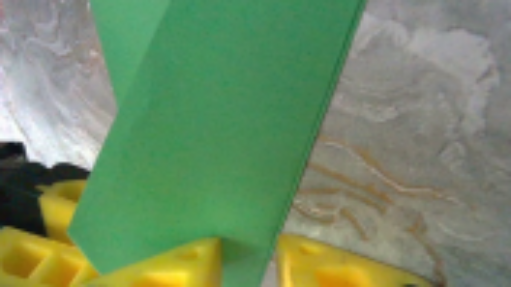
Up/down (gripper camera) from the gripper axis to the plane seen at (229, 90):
Up
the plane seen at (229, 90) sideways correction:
Left 0.2 inches
